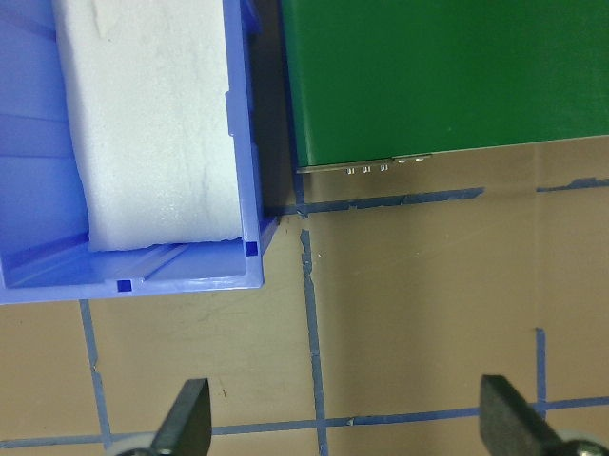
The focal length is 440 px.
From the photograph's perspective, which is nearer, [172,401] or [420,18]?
[420,18]

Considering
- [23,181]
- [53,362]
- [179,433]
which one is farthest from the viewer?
[53,362]

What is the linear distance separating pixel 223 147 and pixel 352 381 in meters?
0.280

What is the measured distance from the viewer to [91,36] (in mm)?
397

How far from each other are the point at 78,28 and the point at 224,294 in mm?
286

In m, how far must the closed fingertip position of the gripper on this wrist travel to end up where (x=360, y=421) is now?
0.361

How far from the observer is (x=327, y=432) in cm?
48.7

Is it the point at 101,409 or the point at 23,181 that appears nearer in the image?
the point at 23,181

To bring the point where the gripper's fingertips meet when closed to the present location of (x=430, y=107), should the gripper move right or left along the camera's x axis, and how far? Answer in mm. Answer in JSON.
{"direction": "right", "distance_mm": 88}

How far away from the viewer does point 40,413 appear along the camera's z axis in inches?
19.23

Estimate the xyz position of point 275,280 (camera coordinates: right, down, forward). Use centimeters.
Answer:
(-3.3, 5.3, 46.0)

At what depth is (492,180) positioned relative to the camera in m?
0.441

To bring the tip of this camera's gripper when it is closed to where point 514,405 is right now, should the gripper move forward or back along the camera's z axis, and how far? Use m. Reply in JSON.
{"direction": "back", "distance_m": 0.038}

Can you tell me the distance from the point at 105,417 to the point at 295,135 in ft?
1.238

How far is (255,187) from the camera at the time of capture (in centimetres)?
32.1

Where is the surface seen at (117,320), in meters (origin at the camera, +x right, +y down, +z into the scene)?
(-0.202, 0.097, 0.470)

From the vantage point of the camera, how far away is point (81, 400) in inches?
19.10

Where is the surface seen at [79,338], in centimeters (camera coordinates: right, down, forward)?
(-24.5, 11.7, 47.4)

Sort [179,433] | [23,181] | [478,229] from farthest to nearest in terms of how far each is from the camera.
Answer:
[478,229] > [23,181] > [179,433]

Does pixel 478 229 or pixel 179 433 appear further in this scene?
pixel 478 229

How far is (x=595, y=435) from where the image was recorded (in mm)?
483

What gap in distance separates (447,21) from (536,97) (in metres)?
0.094

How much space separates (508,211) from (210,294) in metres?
0.317

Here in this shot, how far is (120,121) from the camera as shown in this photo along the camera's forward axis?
406mm

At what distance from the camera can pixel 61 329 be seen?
472mm

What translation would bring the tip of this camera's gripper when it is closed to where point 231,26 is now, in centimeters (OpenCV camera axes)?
(-6.2, -19.2, 13.0)

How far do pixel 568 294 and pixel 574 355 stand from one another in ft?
0.225
